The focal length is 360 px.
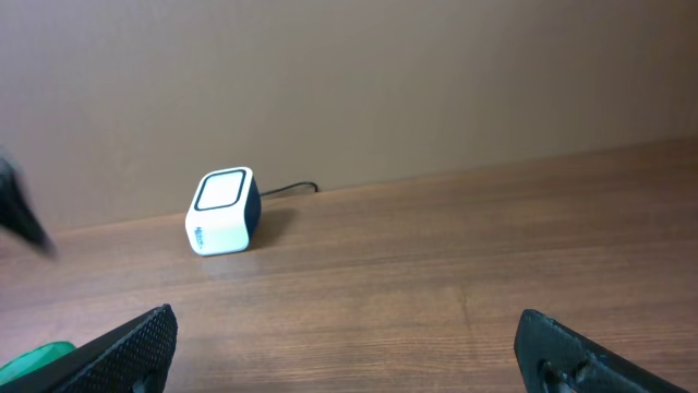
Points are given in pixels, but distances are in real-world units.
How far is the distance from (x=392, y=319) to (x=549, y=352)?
272 millimetres

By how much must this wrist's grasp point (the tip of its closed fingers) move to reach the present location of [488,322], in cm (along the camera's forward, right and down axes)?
(21.7, 12.6, 7.8)

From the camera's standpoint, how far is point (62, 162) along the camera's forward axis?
0.655 meters

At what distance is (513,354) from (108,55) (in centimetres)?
68.3

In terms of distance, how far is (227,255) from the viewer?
503 millimetres

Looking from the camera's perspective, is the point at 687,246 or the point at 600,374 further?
the point at 687,246

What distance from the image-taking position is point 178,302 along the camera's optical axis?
428 mm

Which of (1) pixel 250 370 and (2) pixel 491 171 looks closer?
(1) pixel 250 370

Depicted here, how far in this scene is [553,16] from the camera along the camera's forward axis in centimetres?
49.5

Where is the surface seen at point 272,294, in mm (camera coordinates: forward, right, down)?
(408, -85, 114)

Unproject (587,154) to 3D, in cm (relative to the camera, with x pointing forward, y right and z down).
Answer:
(56.9, 39.2, -6.6)

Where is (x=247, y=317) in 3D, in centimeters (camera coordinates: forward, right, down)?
(38.1, -10.7, 13.2)

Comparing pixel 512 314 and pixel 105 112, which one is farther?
pixel 105 112

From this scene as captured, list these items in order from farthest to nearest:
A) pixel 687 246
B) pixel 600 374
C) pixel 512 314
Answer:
pixel 687 246 > pixel 512 314 > pixel 600 374

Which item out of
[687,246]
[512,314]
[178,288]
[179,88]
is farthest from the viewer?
[179,88]

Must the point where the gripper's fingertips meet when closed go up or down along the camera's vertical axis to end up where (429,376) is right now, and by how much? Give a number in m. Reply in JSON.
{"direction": "down", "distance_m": 0.108}

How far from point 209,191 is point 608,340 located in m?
0.500

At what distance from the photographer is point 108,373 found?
0.069 m

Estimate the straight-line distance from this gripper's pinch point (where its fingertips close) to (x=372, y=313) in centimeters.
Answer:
26.9

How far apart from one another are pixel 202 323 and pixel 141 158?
39.5 centimetres

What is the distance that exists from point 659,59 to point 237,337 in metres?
0.678

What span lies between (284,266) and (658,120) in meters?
0.612

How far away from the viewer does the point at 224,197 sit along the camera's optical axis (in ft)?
1.704

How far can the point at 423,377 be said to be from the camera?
27.7cm

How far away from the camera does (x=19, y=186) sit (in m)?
0.231

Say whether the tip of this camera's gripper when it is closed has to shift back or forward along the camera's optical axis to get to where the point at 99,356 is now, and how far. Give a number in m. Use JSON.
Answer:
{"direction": "back", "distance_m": 0.028}

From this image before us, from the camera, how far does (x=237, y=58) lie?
0.551m
